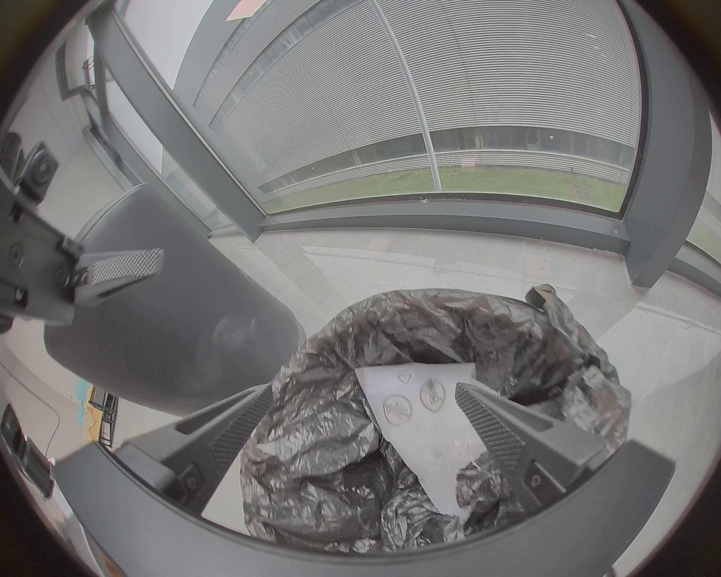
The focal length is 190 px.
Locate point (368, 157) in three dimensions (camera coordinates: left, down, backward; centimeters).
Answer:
(-2.4, -36.7, -48.0)

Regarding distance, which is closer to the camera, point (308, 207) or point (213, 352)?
point (213, 352)

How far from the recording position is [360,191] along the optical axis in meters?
0.600

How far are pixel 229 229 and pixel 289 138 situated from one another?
3.852 feet

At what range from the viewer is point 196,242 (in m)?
0.247

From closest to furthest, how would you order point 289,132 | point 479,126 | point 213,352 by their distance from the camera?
point 213,352
point 479,126
point 289,132

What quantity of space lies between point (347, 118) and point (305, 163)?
24.0 cm

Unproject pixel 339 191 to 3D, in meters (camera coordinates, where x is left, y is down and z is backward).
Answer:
(0.073, -0.343, -0.639)

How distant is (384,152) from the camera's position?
1.468 ft

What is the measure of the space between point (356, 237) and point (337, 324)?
1.631ft

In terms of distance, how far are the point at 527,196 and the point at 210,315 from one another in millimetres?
658

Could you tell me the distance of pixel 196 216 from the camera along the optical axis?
65.51 inches

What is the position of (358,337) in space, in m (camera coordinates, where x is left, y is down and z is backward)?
(0.001, 0.034, -0.140)

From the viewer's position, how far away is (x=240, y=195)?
0.852 meters

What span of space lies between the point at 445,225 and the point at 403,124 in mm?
264

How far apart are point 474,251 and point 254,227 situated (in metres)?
1.044

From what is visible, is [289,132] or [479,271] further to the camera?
[289,132]

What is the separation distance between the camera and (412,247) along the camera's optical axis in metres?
0.481

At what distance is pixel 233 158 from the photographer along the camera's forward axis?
68.1 cm

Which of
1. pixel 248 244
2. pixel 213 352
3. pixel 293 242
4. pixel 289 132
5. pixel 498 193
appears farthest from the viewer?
pixel 248 244

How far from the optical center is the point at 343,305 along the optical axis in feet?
1.572

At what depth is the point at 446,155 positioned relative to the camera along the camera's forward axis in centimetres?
38.1

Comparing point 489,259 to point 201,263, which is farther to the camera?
point 489,259
